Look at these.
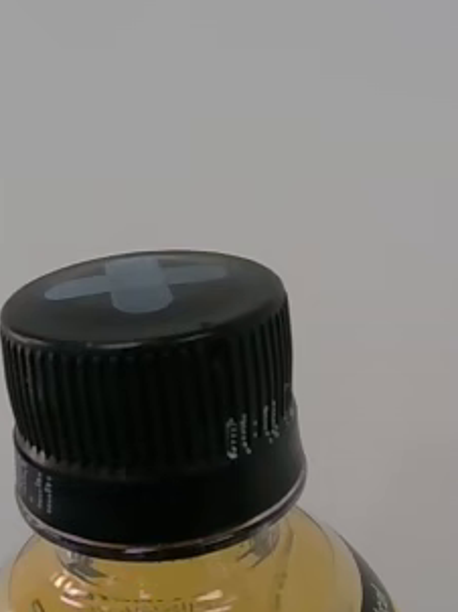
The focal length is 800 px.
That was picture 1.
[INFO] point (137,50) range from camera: 31.0 cm
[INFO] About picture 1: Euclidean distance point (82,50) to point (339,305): 13.8 cm
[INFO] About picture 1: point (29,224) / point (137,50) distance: 8.2 cm
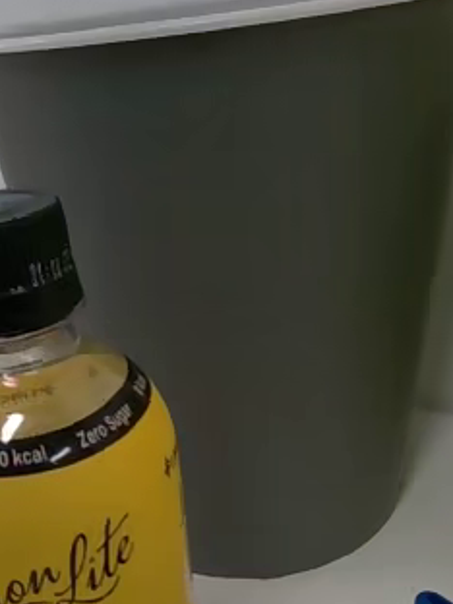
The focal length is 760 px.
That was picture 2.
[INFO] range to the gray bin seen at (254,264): 26.7 cm
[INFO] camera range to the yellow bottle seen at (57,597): 14.5 cm
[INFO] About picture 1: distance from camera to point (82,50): 31.7 cm
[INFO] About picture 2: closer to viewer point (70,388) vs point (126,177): point (70,388)
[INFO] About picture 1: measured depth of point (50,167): 33.1 cm
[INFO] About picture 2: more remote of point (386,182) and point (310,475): point (310,475)
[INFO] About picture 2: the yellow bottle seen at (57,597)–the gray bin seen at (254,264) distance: 14.8 cm
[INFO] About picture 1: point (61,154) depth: 32.8 cm
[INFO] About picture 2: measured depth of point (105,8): 46.9 cm
